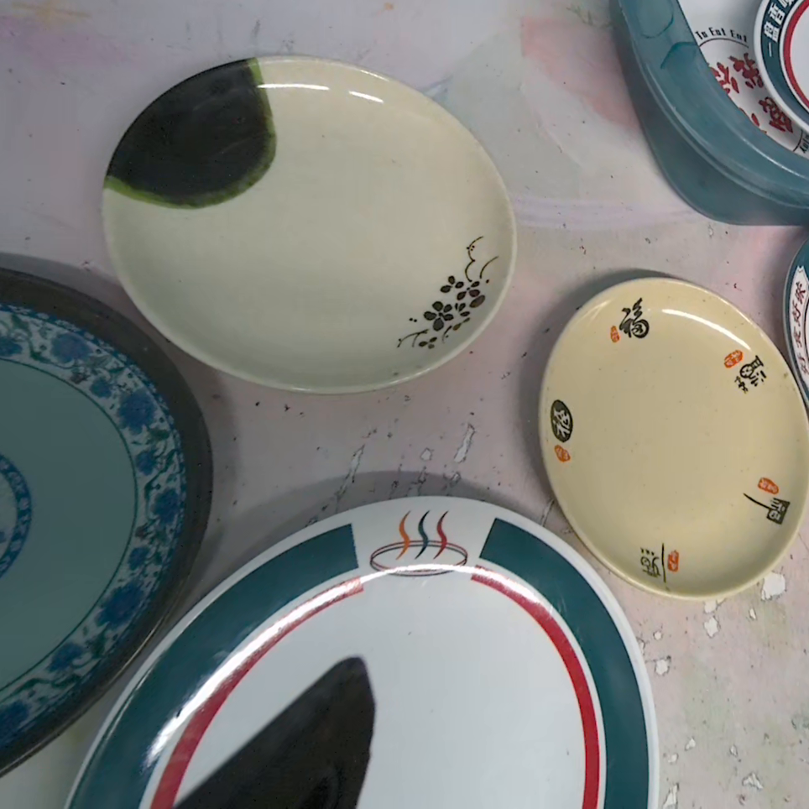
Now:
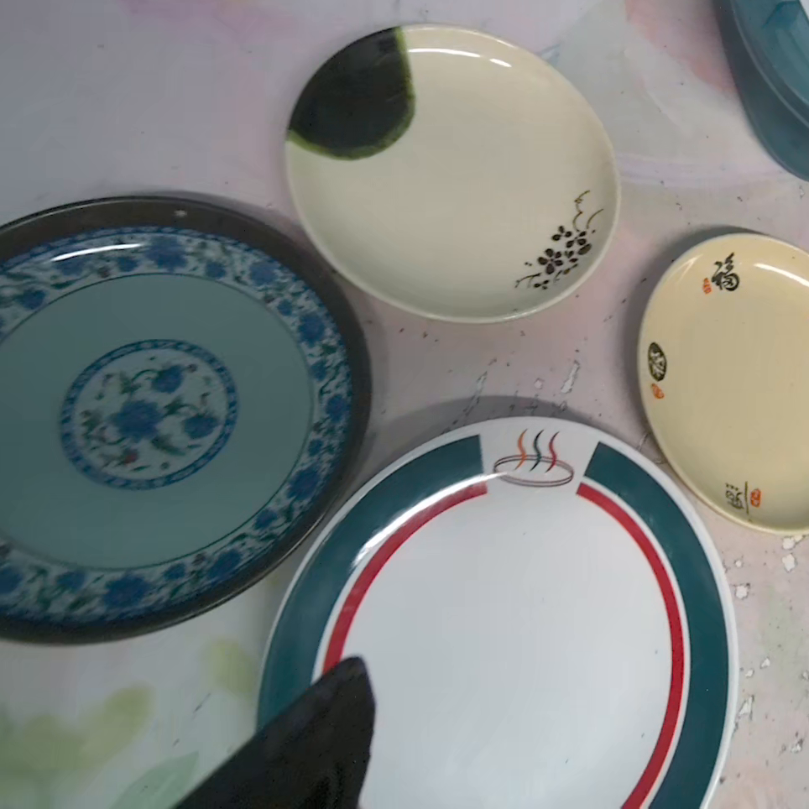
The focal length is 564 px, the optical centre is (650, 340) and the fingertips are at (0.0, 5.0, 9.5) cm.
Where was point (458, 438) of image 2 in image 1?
[325, 530]
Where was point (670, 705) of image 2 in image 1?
out of view
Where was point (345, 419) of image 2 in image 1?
[178, 519]
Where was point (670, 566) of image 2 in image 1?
[581, 651]
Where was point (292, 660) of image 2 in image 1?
out of view
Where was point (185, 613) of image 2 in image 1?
out of view
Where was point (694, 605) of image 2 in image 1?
[607, 693]
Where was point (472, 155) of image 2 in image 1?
[345, 201]
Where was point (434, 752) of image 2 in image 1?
out of view
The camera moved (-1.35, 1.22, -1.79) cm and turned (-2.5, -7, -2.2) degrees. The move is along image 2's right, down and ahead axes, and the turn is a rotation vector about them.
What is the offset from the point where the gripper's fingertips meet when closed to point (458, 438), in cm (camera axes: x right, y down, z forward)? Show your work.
Match in image 1: (325, 530)
Lens distortion: small
Corrected for the turn = (325, 530) rotated by (2.5, 7, 2.2) degrees = (409, 482)
Parallax in x = 409 - 458 = -49 px
Pixels from centre = 409 - 650 = -241 px
Depth = (focal length * move right - pixels from centre * move ahead) / parallax = (564 * (-1.35) - (-241) * (-1.79)) / (-49) = (-761.4 - 431.39) / (-49) = -1192.79 / (-49) = 24.3 cm
Right of the camera ≈ -8.2 cm
Down from the camera ≈ 3.9 cm
Offset = (right, down, depth) - fingertips = (-8.2, 3.9, 24.3) - (0.0, 5.0, 9.5) = (-8.2, -1.1, 14.8) cm
Would closing now pinch that exact spot? no
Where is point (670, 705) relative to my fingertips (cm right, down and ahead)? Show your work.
Match in image 1: out of view, so can't triangulate
Depth by eye ≈ 24.6 cm
Right of the camera ≈ 0.9 cm
Down from the camera ≈ 14.8 cm
Offset = (right, down, depth) - fingertips = (0.9, 14.8, 24.6) - (0.0, 5.0, 9.5) = (0.9, 9.8, 15.1) cm
Would closing now pinch that exact spot? no
